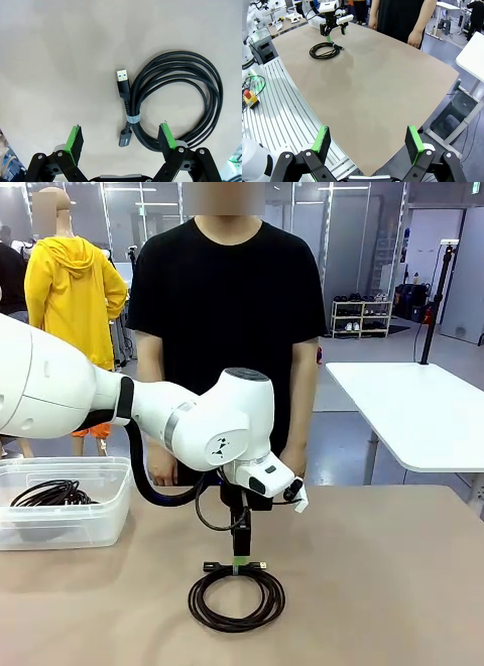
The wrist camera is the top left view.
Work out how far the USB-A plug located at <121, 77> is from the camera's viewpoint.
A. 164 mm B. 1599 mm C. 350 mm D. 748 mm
A
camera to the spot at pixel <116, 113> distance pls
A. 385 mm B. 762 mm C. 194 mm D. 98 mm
C
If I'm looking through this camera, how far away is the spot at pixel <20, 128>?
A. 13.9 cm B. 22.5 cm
B
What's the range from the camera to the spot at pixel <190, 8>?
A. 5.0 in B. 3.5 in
A
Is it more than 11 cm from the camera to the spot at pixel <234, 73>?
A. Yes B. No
A
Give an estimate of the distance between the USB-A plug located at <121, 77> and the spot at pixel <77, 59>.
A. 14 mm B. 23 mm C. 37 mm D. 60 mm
D
